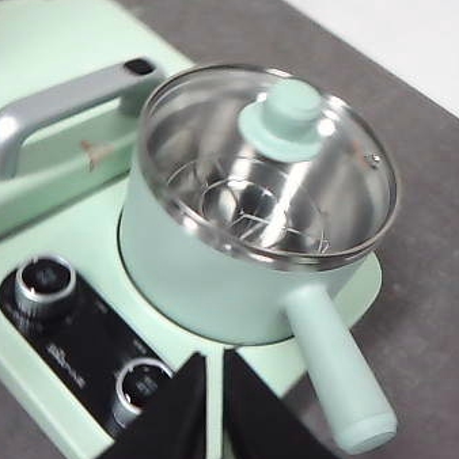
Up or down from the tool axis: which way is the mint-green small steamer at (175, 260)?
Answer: Down
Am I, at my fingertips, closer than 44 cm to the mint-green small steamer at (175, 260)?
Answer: Yes
